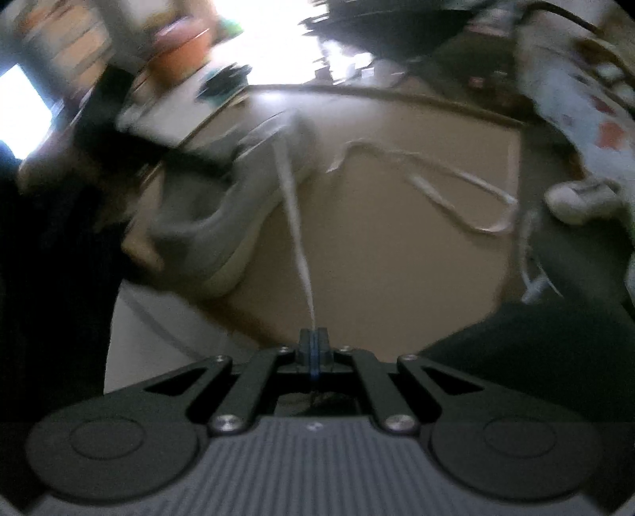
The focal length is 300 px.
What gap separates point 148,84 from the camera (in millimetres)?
1673

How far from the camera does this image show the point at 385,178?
0.29 m

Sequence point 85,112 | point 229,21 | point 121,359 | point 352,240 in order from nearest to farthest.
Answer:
1. point 85,112
2. point 352,240
3. point 121,359
4. point 229,21

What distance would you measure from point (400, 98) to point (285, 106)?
0.17 meters

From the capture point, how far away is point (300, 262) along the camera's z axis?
0.26 m

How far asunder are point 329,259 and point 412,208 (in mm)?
93

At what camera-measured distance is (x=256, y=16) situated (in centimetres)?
236.1

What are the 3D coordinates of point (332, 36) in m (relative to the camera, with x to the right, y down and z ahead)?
(0.059, -0.703, 0.700)

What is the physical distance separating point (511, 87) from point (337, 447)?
4.495 ft

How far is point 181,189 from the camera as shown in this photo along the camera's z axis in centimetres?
22.7

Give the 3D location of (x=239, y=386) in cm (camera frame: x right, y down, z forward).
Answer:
(-1.9, 3.1, 7.0)

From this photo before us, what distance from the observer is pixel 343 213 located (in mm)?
276

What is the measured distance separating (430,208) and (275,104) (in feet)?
1.01

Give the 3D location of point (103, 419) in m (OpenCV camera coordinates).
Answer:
(-0.046, 0.034, 0.046)

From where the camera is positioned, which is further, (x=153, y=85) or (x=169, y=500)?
(x=153, y=85)

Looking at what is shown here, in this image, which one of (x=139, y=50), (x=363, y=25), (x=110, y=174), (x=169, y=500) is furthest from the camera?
(x=139, y=50)

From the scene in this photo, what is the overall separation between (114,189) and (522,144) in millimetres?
438

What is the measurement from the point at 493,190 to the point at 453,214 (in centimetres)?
5.9

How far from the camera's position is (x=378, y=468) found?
41mm

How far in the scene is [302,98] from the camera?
40.6 cm

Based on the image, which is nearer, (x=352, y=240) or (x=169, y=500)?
(x=169, y=500)

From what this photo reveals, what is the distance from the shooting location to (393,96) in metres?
0.36

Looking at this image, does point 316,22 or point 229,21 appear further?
point 229,21
